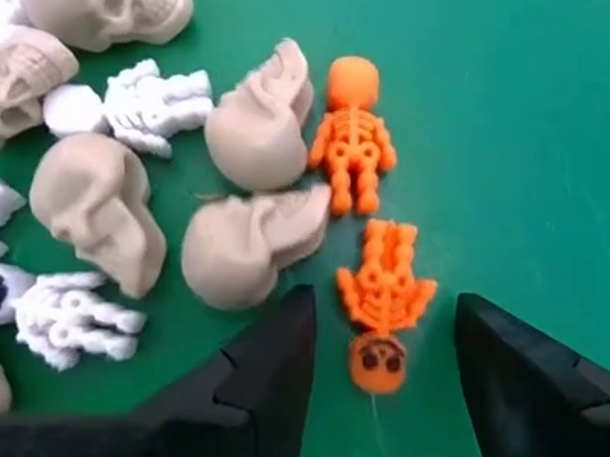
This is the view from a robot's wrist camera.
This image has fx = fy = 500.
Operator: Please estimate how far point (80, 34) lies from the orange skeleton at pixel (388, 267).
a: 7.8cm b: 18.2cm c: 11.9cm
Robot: a: 7.8cm
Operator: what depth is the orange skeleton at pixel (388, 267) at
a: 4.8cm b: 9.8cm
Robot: b: 9.8cm
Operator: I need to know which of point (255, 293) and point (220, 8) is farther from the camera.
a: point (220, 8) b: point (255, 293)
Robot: a: point (220, 8)
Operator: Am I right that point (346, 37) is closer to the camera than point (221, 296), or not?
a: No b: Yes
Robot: a: No
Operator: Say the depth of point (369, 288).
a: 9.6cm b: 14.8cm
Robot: a: 9.6cm
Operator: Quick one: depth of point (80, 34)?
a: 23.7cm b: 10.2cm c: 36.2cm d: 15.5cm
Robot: b: 10.2cm
